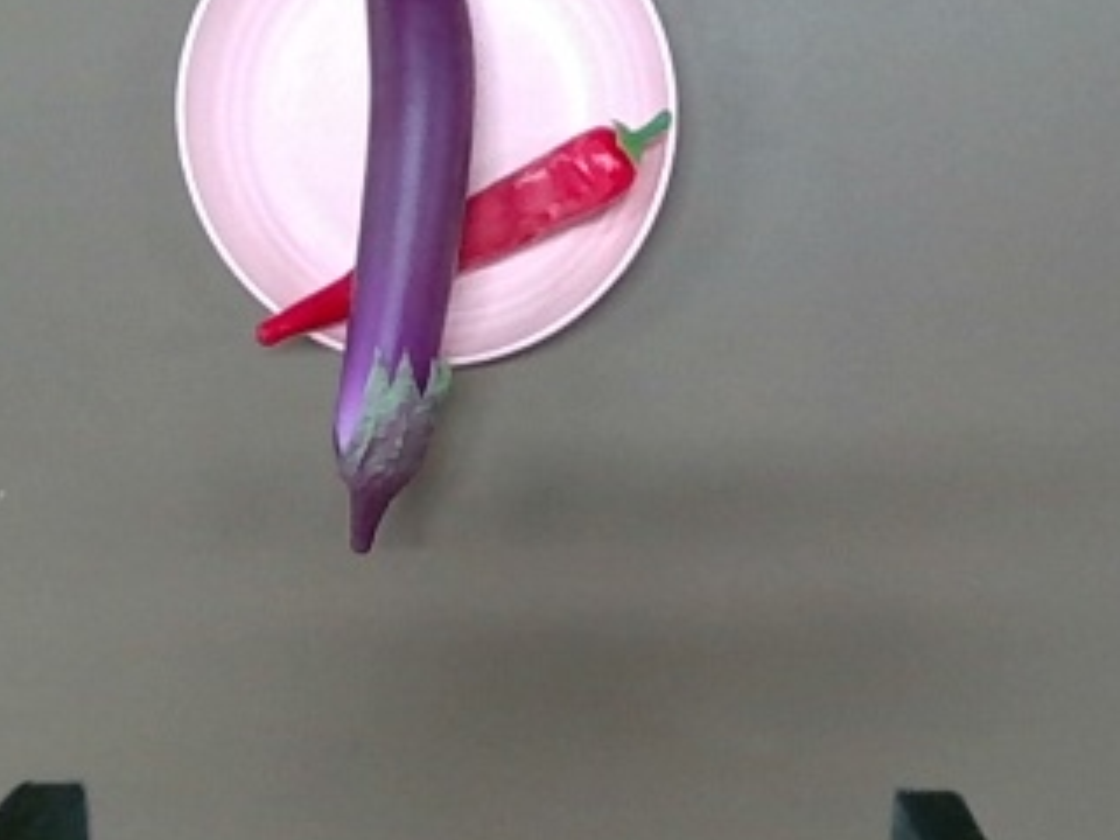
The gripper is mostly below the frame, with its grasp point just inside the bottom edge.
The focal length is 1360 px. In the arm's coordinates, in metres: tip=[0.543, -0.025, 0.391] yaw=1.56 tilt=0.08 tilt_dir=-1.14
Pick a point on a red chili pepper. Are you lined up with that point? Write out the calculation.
Red chili pepper: pixel (582, 176)
Spot straight below the gripper: (630, 337)
Gap right in the image ≈ -0.016 m
Gap up in the image ≈ 0.067 m
Image right, in the arm's axes = (cos(yaw), sin(yaw)) = (cos(1.56), sin(1.56)) = (0.011, 1.000)
Image up, in the arm's axes = (-sin(yaw), cos(yaw)) = (-1.000, 0.011)
Move = gap right × image right + gap up × image up = -0.016 × (0.011, 1.000) + 0.067 × (-1.000, 0.011) = (-0.067, -0.015) m
Target = tip + move = (0.543, -0.025) + (-0.067, -0.015) = (0.476, -0.040) m
Distance to move = √((-0.067)² + (-0.015)²) = 0.069 m
Lined up (within 0.02 m)? 0.069 ≥ 0.02, so no
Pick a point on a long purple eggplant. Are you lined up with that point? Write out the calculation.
Long purple eggplant: pixel (397, 379)
Spot straight below the gripper: (630, 337)
Gap right in the image ≈ -0.083 m
Gap up in the image ≈ -0.006 m
Image right, in the arm's axes = (cos(yaw), sin(yaw)) = (cos(1.56), sin(1.56)) = (0.011, 1.000)
Image up, in the arm's axes = (-sin(yaw), cos(yaw)) = (-1.000, 0.011)
Move = gap right × image right + gap up × image up = -0.083 × (0.011, 1.000) + (-0.006) × (-1.000, 0.011) = (0.005, -0.083) m
Target = tip + move = (0.543, -0.025) + (0.005, -0.083) = (0.548, -0.108) m
Distance to move = √(0.005² + (-0.083)²) = 0.083 m
Lined up (within 0.02 m)? 0.083 ≥ 0.02, so no
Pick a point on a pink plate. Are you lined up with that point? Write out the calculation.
Pink plate: pixel (271, 113)
Spot straight below the gripper: (630, 337)
Gap right in the image ≈ -0.143 m
Gap up in the image ≈ 0.092 m
Image right, in the arm's axes = (cos(yaw), sin(yaw)) = (cos(1.56), sin(1.56)) = (0.011, 1.000)
Image up, in the arm's axes = (-sin(yaw), cos(yaw)) = (-1.000, 0.011)
Move = gap right × image right + gap up × image up = -0.143 × (0.011, 1.000) + 0.092 × (-1.000, 0.011) = (-0.094, -0.142) m
Target = tip + move = (0.543, -0.025) + (-0.094, -0.142) = (0.449, -0.167) m
Distance to move = √((-0.094)² + (-0.142)²) = 0.170 m
Lined up (within 0.02 m)? 0.170 ≥ 0.02, so no
